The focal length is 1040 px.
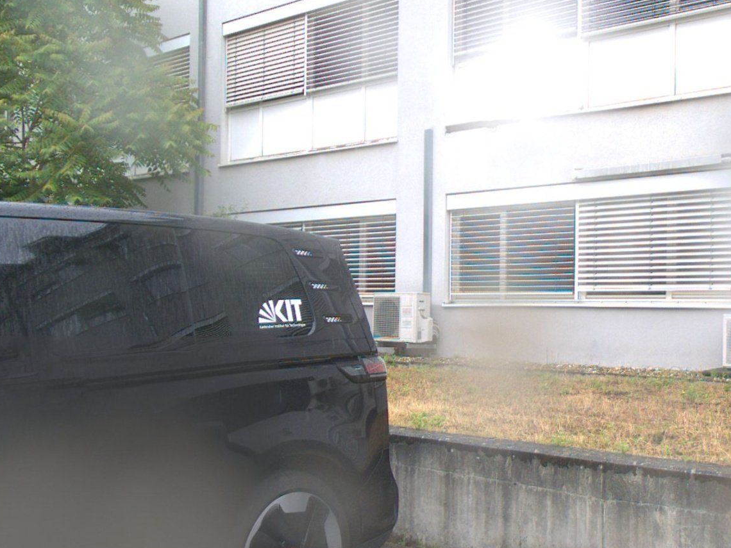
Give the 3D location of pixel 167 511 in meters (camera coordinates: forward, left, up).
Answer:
(4.28, 0.80, -0.92)

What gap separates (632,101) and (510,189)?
1959 millimetres

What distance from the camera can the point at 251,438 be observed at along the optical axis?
461cm

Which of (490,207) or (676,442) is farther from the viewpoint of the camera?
(490,207)

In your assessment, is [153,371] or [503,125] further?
[503,125]

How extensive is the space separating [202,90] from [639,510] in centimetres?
1414

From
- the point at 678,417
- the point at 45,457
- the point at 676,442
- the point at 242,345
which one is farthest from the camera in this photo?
the point at 678,417

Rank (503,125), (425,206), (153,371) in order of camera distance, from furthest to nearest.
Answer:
1. (425,206)
2. (503,125)
3. (153,371)

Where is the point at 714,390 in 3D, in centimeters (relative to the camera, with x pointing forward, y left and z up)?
(913, -316, -101)

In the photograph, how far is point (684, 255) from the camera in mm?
13838

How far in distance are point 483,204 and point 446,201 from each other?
69 centimetres

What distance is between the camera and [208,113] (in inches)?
715

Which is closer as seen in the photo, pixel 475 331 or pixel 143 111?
pixel 475 331

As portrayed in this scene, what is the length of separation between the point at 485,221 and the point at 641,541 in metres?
10.6

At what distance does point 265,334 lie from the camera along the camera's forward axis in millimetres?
4801

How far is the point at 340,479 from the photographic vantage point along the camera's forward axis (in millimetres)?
5070

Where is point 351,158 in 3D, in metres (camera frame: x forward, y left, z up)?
(15.36, 0.20, 1.61)

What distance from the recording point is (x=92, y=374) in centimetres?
407

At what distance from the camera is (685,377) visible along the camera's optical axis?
33.4ft

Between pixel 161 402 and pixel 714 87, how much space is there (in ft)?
28.6

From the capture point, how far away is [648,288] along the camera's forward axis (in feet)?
38.0

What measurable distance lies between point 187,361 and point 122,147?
11173 millimetres

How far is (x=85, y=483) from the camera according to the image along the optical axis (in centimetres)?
403
